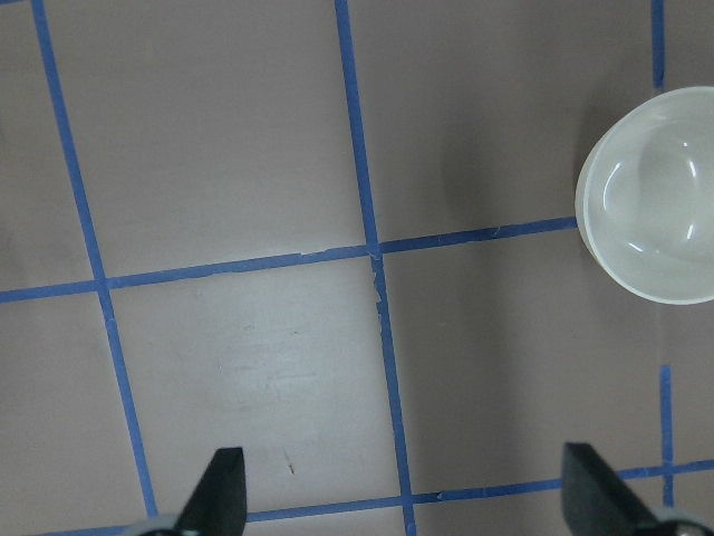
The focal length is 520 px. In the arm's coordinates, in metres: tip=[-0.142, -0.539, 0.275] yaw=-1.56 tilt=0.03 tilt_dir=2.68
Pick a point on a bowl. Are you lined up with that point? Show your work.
Bowl: at (645, 183)
Spot straight below the gripper: (380, 290)
Offset right in the picture ≈ 0.220 m
Offset up in the picture ≈ 0.086 m
Picture right, in the arm's axes = (cos(yaw), sin(yaw)) = (cos(-1.56), sin(-1.56)) = (0.011, -1.000)
Picture up, in the arm's axes = (-sin(yaw), cos(yaw)) = (1.000, 0.011)
Move = offset right * picture right + offset up * picture up = 0.220 * (0.011, -1.000) + 0.086 * (1.000, 0.011) = (0.088, -0.219) m
New position = tip + move = (-0.142, -0.539) + (0.088, -0.219) = (-0.054, -0.758) m
Length of the move = sqrt(0.088^2 + (-0.219)^2) = 0.236 m
Lined up (within 0.02 m)? 0.236 >= 0.02, so no
